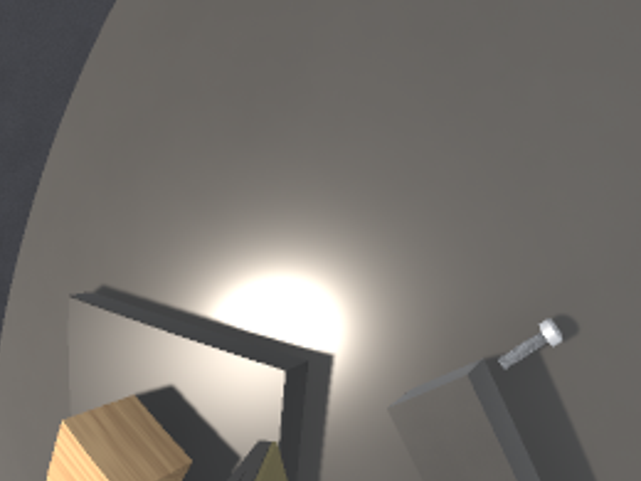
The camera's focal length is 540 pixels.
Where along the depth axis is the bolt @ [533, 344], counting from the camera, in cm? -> Its depth is about 21.1 centimetres.
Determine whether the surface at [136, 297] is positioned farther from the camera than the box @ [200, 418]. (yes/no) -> yes
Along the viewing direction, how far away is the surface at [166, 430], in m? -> The camera is 0.297 metres from the surface at [166, 430].
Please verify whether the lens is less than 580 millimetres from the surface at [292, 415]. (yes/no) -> yes
